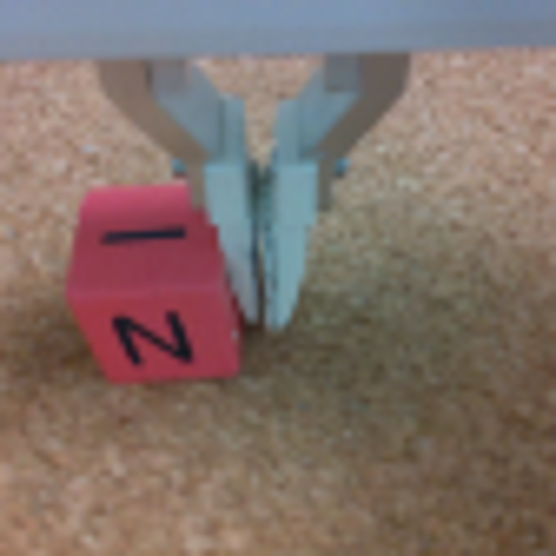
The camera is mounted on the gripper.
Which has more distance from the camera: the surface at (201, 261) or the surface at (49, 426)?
The surface at (49, 426)
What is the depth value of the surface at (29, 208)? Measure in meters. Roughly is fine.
0.22 meters
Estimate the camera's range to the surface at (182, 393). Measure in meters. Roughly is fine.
0.18 meters
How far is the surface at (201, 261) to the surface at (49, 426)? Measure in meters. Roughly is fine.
0.06 meters
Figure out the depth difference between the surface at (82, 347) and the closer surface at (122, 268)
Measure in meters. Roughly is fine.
0.04 meters
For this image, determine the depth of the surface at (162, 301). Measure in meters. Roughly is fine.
0.15 meters
